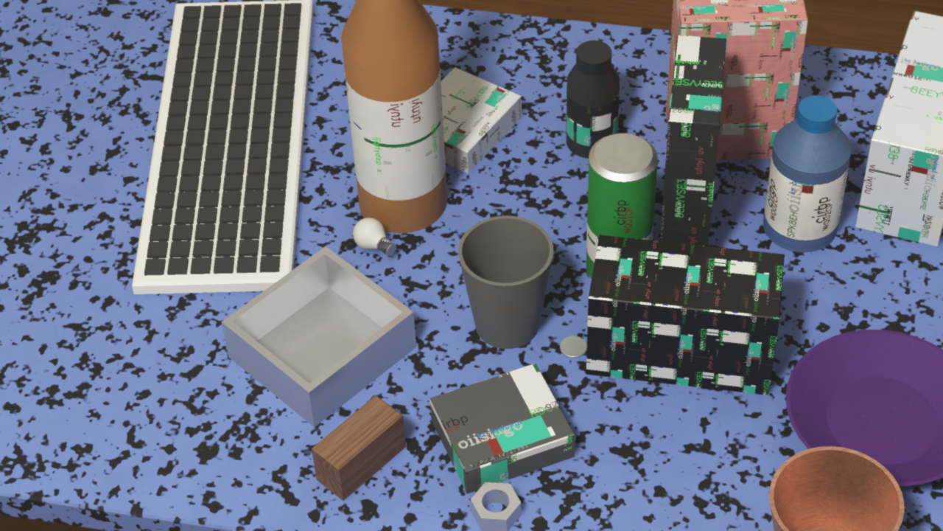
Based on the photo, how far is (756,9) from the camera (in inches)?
58.43

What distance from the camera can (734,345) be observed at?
54.36 inches

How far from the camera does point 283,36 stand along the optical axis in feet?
5.561

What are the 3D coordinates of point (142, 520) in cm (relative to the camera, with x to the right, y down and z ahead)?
(-24.5, 19.0, 136.5)

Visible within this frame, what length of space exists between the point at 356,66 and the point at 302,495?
1.090 feet

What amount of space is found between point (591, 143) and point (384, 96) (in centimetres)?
23.2

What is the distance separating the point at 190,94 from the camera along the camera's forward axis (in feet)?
5.411

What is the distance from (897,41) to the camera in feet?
9.218

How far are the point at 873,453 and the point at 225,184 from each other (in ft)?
1.924

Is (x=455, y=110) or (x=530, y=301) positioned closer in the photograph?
(x=530, y=301)

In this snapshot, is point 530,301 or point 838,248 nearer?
point 530,301

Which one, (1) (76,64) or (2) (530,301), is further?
(1) (76,64)

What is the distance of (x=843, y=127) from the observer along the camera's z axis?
63.62 inches

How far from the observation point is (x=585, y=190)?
1573 millimetres

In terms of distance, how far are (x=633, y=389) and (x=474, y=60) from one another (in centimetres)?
40.8

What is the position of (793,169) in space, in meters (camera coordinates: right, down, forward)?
(0.256, -0.076, 1.454)

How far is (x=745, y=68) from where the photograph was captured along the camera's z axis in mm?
1513
